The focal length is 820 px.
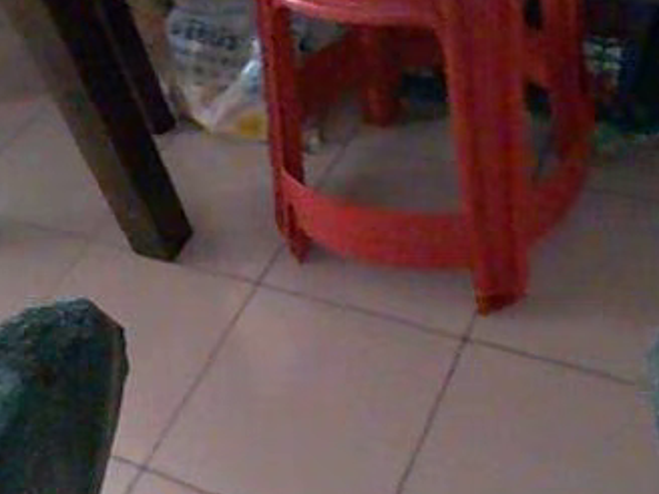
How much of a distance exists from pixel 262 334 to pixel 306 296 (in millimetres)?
73

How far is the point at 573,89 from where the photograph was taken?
0.971m

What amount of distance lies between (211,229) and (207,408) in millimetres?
279

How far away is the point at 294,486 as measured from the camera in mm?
835

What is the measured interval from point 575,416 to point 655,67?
489 millimetres

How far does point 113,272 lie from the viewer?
108.0 centimetres

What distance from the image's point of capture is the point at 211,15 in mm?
1077

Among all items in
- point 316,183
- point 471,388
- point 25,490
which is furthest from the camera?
point 316,183

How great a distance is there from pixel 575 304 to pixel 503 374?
0.125m

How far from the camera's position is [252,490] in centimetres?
84.1

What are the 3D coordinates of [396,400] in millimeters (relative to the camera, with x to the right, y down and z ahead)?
(73, 168, 879)

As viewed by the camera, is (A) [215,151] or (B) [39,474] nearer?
(B) [39,474]

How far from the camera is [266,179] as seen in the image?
1149 mm

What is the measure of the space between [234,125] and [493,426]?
590 mm

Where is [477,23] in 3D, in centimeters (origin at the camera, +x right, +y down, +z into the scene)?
(12.7, -19.2, 71.8)

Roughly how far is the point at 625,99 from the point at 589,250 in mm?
239

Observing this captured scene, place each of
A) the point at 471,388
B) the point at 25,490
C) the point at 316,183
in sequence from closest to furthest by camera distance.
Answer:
the point at 25,490 < the point at 471,388 < the point at 316,183

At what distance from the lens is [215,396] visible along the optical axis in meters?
0.924

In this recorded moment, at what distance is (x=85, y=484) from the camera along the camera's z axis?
0.084 meters

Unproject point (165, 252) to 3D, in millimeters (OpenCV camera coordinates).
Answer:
(-212, 8, 1061)

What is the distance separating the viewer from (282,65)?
852 mm
